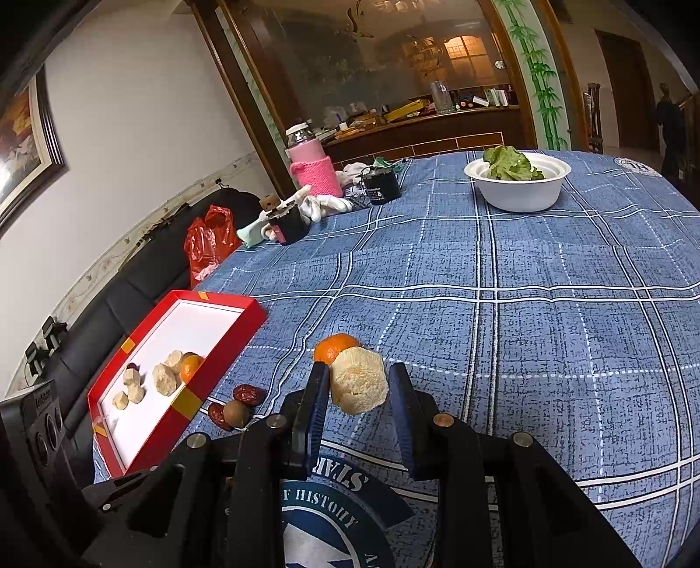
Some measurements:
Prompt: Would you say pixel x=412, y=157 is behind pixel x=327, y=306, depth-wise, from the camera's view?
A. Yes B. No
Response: A

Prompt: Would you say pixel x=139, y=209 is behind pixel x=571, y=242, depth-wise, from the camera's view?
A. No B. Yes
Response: B

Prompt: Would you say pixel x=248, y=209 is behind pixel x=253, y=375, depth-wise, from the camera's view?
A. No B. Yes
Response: B

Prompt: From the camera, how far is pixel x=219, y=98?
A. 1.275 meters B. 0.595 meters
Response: A

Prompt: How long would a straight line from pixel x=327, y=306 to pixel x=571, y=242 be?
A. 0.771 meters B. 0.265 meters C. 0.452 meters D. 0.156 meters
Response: B

